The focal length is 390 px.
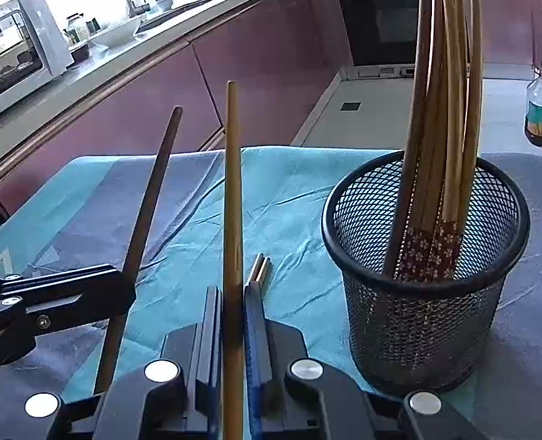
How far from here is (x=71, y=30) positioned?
119.3 cm

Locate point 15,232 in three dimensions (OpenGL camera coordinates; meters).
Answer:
(-0.327, -0.019, -0.416)

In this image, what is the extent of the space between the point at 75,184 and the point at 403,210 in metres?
0.436

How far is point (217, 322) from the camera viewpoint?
10.3 cm

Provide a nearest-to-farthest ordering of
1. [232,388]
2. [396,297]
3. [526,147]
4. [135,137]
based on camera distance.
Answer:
1. [232,388]
2. [396,297]
3. [135,137]
4. [526,147]

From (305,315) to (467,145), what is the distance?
0.148 meters

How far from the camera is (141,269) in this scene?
31.7cm

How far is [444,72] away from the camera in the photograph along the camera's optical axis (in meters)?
0.162

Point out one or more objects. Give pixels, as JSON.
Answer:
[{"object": "mesh holder", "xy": [419, 333]}]

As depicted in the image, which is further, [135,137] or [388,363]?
[135,137]

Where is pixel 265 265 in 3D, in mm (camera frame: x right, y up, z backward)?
(-4, -35, -288)

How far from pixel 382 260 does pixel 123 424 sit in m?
0.156

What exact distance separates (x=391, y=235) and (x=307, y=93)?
180.7cm

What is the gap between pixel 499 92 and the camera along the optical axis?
5.807ft

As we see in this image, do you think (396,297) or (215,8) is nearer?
(396,297)

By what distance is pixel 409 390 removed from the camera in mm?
177

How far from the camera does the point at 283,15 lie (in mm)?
1590

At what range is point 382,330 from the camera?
0.512ft
